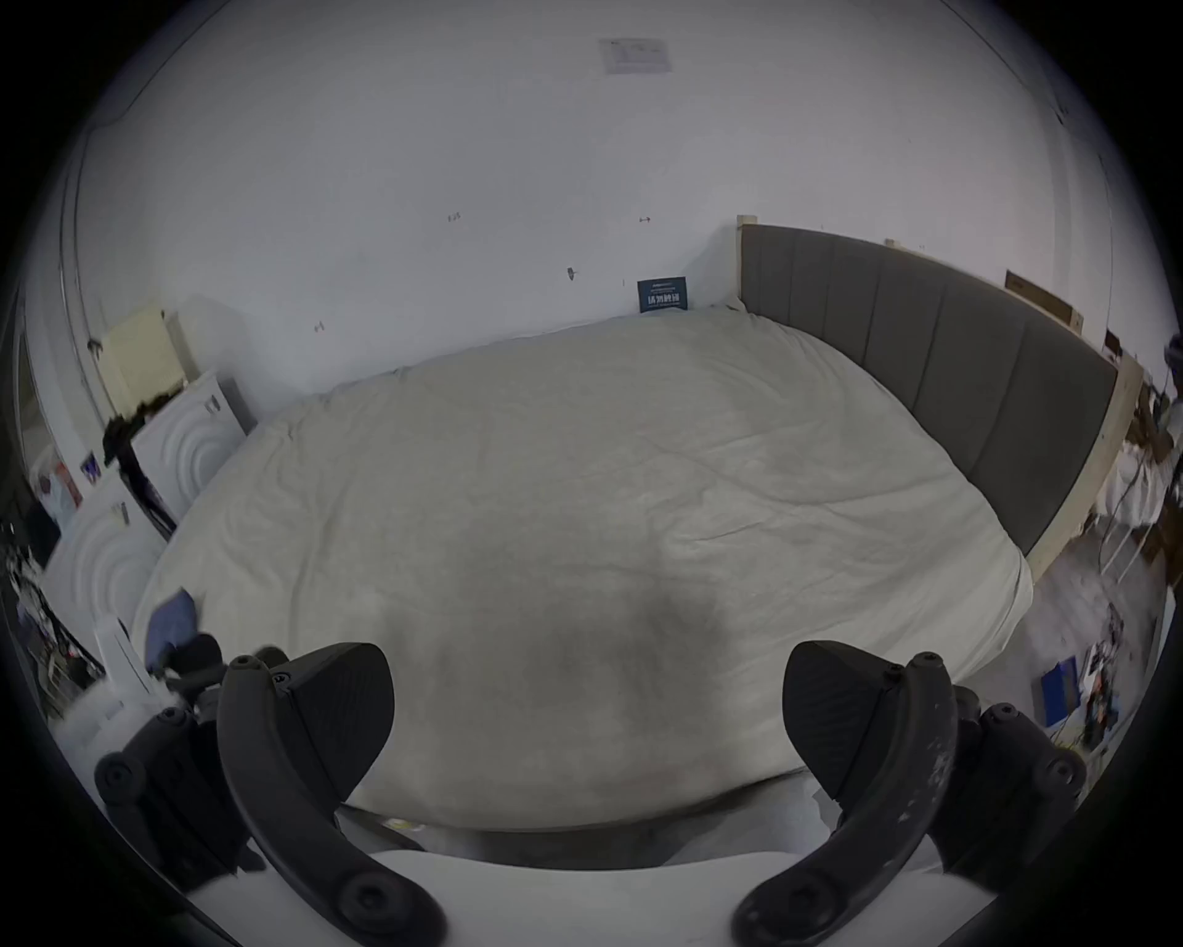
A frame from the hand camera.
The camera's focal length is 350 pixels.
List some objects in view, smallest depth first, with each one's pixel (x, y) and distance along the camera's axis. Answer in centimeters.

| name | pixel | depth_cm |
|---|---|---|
| bed | [587, 565] | 39.3 |
| dark blue box | [666, 293] | 112.8 |

